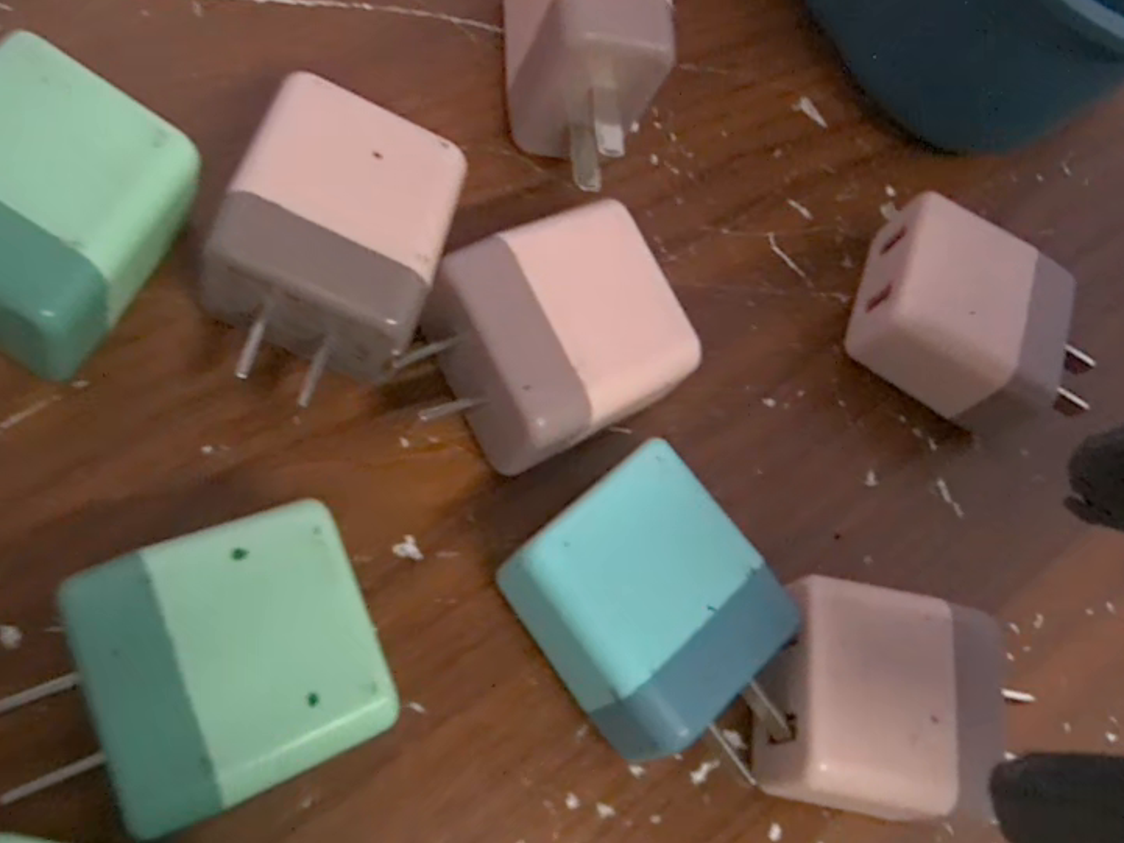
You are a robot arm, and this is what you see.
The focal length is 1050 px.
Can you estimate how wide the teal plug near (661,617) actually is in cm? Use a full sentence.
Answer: The estimated width of the teal plug near (661,617) is 4.3 centimeters.
